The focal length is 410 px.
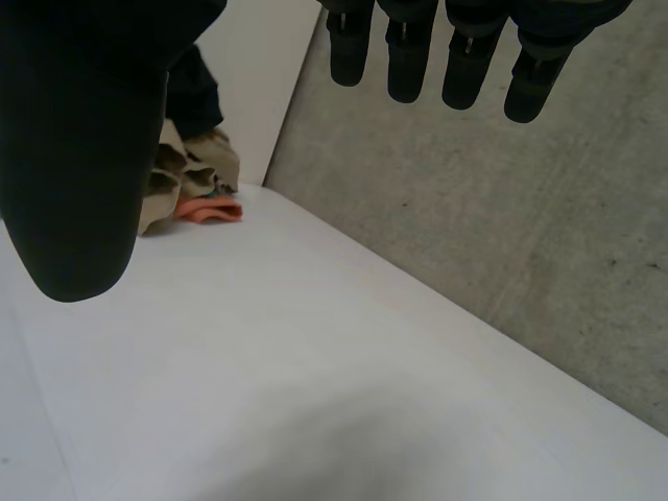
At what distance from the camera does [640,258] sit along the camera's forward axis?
485mm

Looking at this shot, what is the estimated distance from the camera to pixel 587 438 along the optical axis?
0.38 metres

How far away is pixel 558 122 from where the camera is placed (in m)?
0.55

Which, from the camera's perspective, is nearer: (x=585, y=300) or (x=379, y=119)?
(x=585, y=300)

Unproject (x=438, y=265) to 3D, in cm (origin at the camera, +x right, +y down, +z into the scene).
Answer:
(17.3, 3.0, 65.6)

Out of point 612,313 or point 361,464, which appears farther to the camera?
point 612,313

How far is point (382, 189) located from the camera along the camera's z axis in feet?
2.41

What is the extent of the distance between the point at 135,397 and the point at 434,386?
24.4 cm

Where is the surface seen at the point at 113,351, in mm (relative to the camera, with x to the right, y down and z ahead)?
(-138, 66, 260)

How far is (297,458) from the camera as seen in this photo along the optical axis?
23.1cm

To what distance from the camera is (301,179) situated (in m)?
0.87

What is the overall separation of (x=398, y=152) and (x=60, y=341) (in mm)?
587

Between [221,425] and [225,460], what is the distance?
0.95 inches

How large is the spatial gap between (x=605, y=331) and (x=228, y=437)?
48.6 centimetres

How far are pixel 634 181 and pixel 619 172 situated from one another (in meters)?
0.02

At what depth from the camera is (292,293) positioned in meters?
0.44

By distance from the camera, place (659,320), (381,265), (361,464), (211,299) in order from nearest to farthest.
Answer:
(361,464) → (211,299) → (659,320) → (381,265)

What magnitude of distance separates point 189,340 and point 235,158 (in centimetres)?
36.2

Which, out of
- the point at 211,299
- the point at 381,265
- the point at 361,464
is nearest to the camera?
the point at 361,464

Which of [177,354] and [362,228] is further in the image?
[362,228]

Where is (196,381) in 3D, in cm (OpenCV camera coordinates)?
(-8.5, 8.5, 26.0)

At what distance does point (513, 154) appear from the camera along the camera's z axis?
1.923 feet

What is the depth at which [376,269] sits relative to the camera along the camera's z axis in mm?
642
